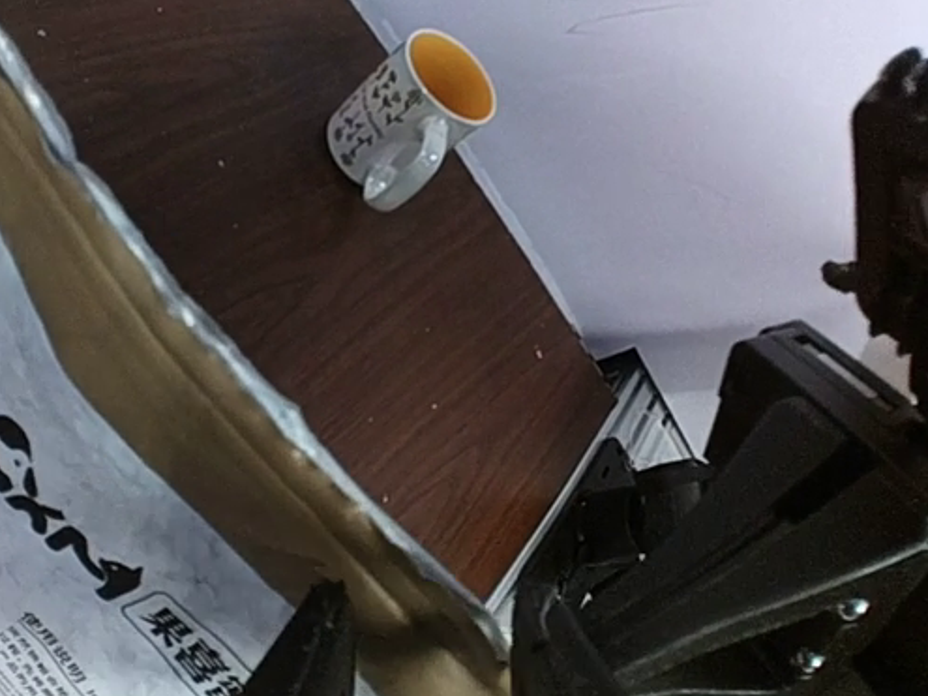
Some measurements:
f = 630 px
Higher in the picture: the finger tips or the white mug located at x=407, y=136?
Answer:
The white mug located at x=407, y=136
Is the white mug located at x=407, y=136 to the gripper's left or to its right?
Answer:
Left
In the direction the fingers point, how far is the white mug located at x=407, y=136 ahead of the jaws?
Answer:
39.7 centimetres
